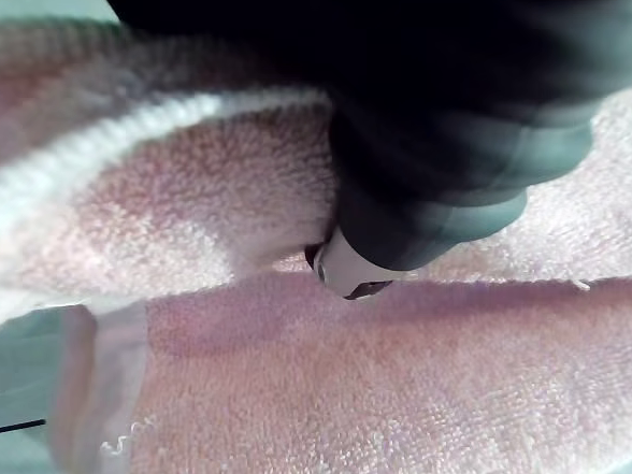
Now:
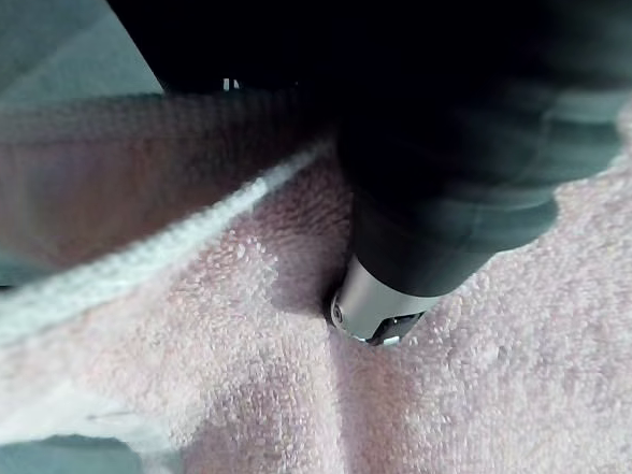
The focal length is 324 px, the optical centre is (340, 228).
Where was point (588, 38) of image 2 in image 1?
on the gripper
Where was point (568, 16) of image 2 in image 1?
on the gripper
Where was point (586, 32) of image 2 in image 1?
on the gripper
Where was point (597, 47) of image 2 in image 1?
on the gripper
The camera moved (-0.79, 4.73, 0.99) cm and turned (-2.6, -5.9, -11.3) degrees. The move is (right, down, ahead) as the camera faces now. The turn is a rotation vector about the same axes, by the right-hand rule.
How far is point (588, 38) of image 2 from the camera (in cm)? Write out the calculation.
Same point in image 1: it moves with the camera, so can't triangulate
Depth by eye ~ 8.0 cm
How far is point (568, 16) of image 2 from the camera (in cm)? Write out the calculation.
Same point in image 1: it moves with the camera, so can't triangulate
Depth by eye ~ 7.8 cm
